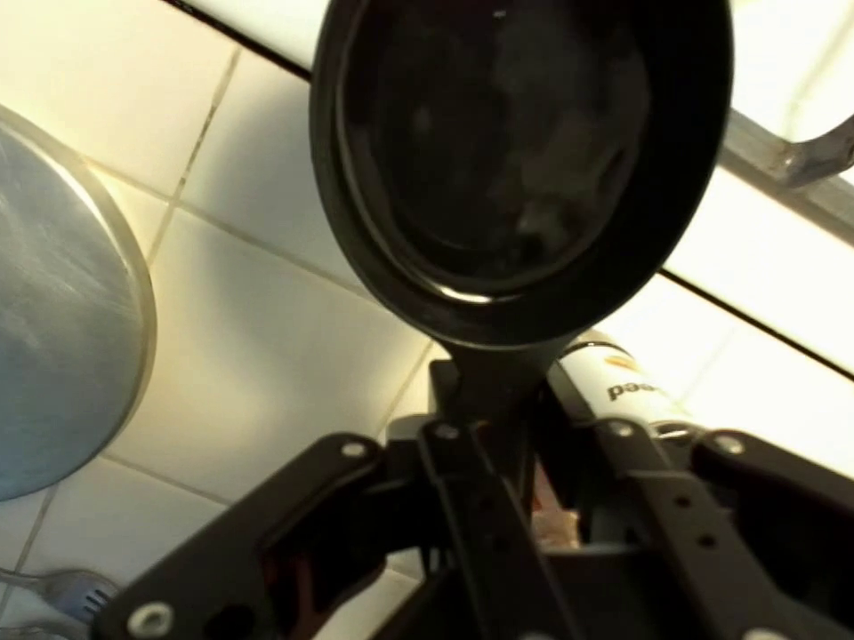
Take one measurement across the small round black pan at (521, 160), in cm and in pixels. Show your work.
True span: about 8.7 cm
Opposite edges: (314, 175), (711, 175)
Apparent span = 711 - 314 = 397 px
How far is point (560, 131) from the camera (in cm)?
16.1
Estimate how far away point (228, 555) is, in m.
0.093
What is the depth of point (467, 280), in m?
0.170
